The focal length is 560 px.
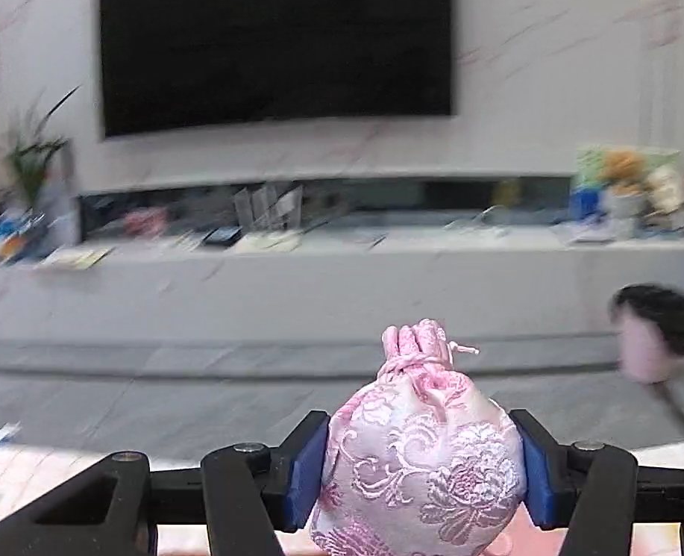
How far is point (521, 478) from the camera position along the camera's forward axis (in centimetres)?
10.9

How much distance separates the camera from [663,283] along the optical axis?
157.2 centimetres

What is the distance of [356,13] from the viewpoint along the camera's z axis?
156.2 centimetres

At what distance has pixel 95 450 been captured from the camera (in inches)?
50.15

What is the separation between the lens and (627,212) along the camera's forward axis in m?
1.65

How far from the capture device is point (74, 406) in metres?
1.47

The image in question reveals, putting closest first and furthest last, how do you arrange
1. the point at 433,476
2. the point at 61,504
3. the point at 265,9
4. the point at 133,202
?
the point at 61,504 < the point at 433,476 < the point at 265,9 < the point at 133,202

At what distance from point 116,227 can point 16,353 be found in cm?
60.5

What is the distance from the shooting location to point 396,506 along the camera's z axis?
0.11m

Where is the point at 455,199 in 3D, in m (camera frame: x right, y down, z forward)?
(0.377, -0.264, 1.835)

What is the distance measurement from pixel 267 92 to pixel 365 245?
1.883 feet

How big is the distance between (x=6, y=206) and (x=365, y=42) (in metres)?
1.56

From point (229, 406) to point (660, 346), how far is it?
1154 mm

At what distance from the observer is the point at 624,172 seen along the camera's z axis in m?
1.66

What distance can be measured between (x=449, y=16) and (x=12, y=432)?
1.75 m

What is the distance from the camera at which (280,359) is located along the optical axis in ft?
5.50

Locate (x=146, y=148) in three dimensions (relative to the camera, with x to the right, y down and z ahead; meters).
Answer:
(-0.704, -0.454, 1.865)

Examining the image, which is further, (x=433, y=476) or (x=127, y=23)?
(x=127, y=23)

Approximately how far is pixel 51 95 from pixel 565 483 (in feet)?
7.22

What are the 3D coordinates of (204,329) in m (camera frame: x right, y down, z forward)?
(-0.451, 0.165, 1.782)

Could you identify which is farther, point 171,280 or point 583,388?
point 171,280

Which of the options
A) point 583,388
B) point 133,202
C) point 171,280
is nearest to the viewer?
point 583,388

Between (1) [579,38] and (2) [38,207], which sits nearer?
(1) [579,38]
